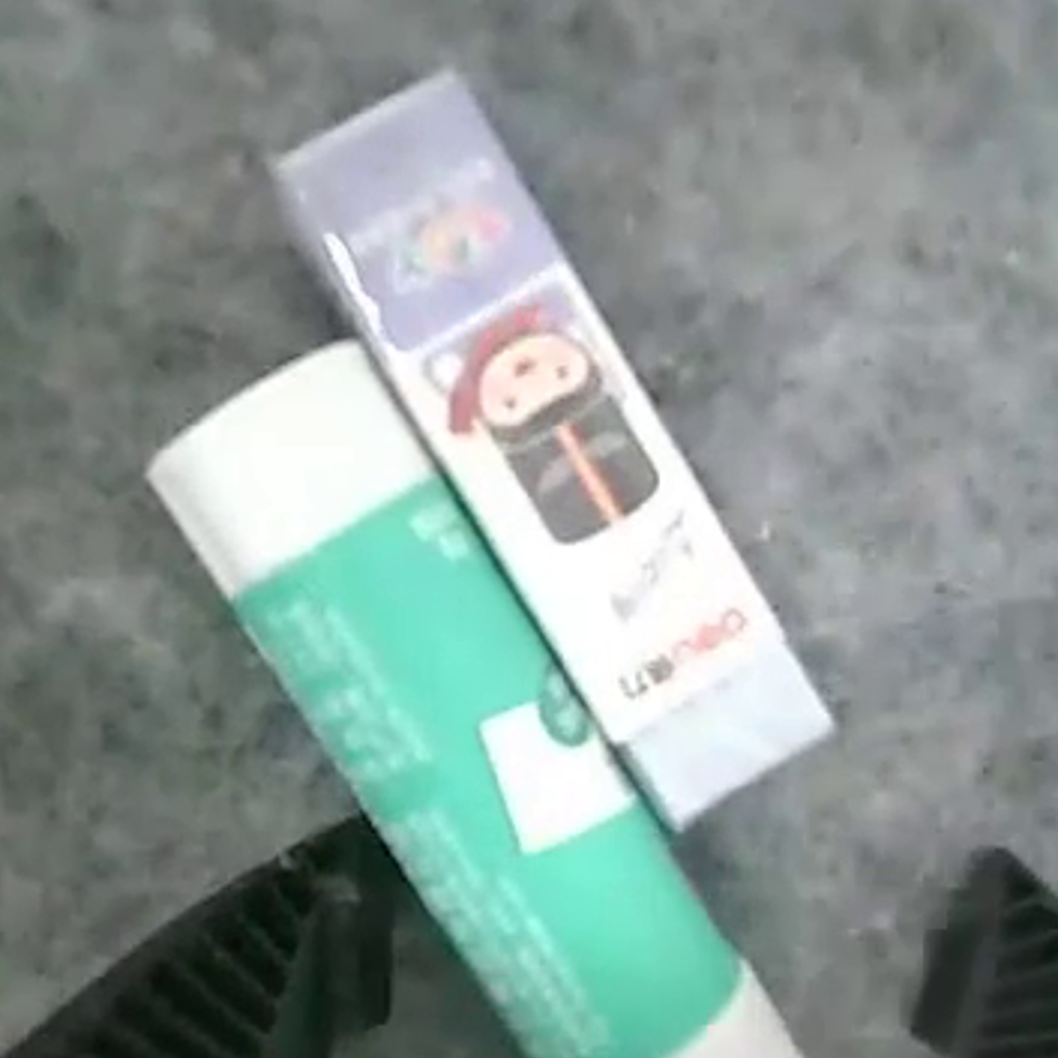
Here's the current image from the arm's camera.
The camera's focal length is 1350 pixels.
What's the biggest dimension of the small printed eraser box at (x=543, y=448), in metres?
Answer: 0.062
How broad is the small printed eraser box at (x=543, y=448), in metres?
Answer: 0.017
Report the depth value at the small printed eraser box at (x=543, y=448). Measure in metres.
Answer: 0.108
